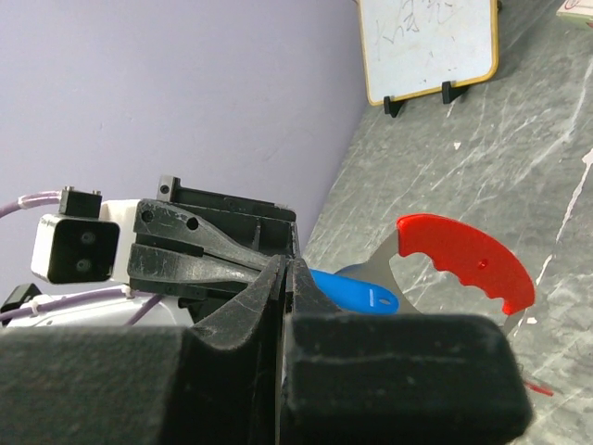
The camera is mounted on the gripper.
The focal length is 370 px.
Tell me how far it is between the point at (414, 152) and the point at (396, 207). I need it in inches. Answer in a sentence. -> The direct distance between the point at (414, 152) and the point at (396, 207) works out to 3.7 inches.
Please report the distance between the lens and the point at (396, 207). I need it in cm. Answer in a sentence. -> From the lens, the point at (396, 207) is about 57.1 centimeters away.
